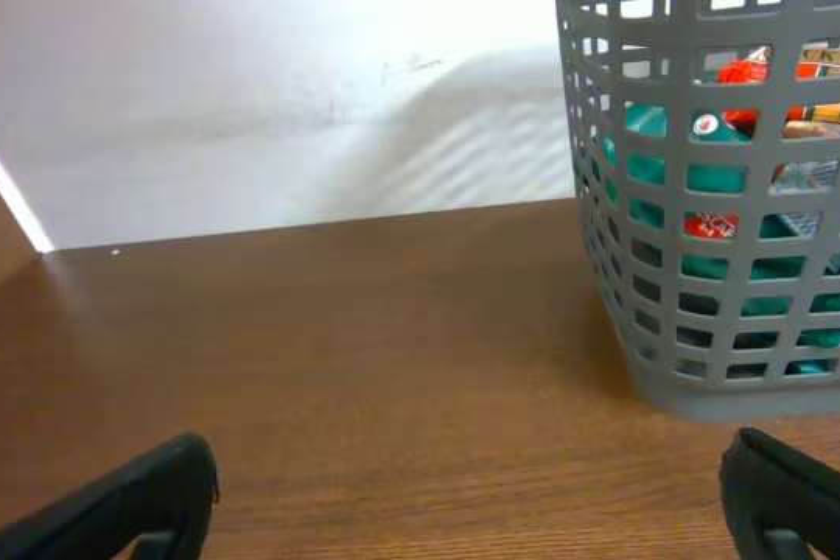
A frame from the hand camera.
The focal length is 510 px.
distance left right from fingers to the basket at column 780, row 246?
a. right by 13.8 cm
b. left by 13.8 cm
a
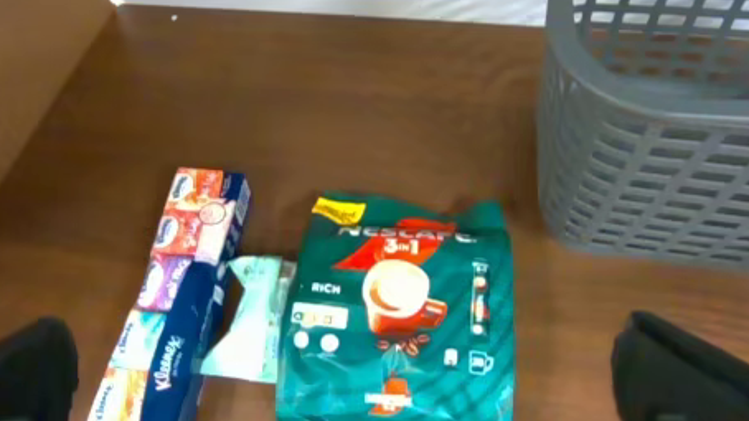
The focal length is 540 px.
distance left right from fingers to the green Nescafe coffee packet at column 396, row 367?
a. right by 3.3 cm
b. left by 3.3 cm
a
